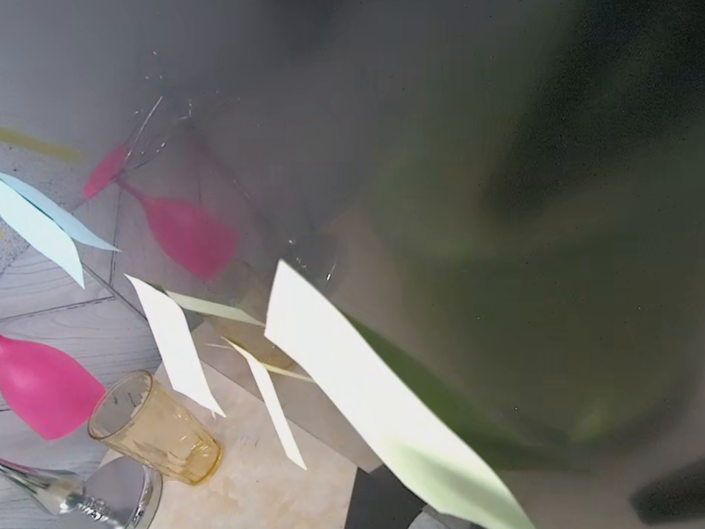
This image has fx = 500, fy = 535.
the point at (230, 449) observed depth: 62 centimeters.
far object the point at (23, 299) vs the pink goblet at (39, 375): The point at (23, 299).
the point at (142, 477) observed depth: 64 centimeters.
